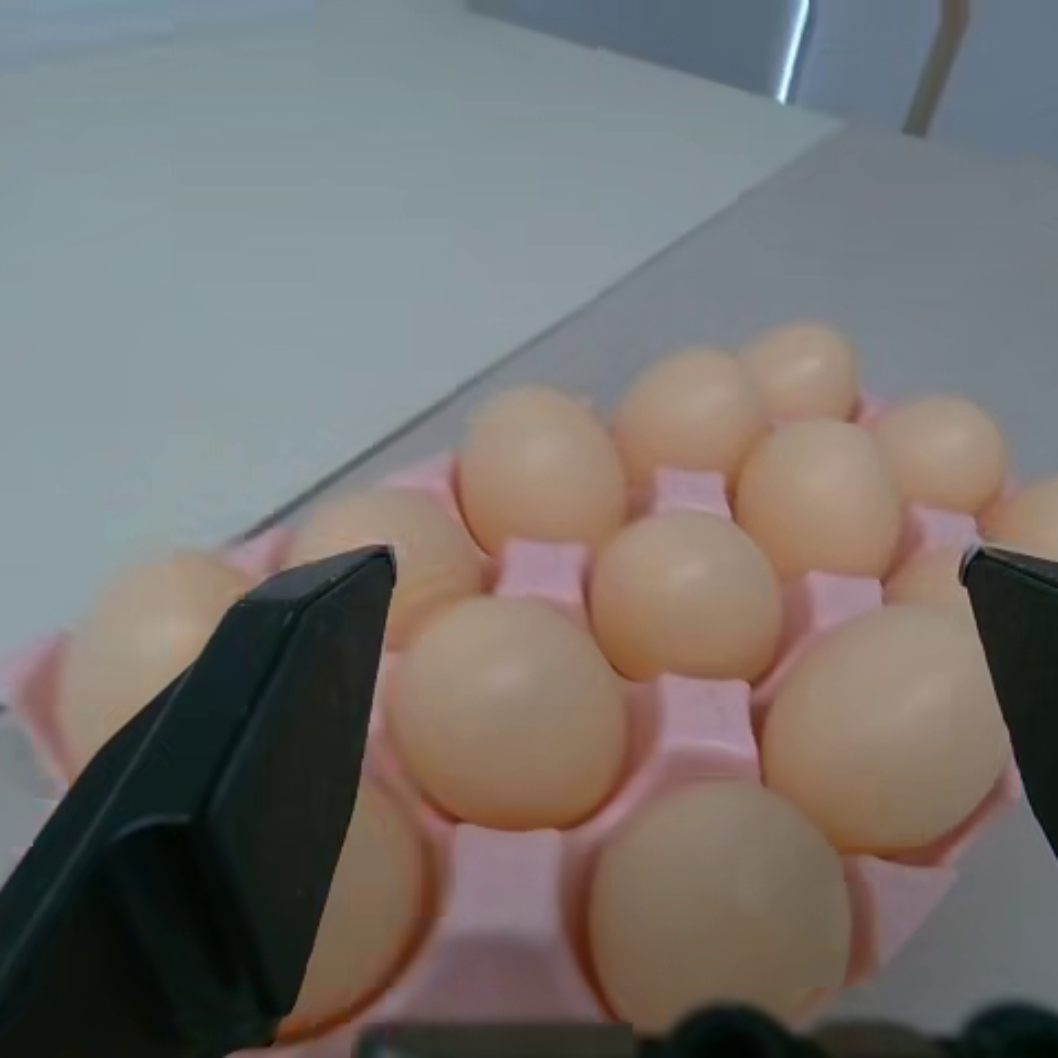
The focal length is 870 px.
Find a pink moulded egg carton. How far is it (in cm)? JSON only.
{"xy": [497, 957], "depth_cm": 12.6}
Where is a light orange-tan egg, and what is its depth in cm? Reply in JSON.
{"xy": [682, 594], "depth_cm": 16.4}
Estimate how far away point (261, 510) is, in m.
0.23
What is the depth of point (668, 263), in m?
0.38
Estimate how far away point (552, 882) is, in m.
0.13
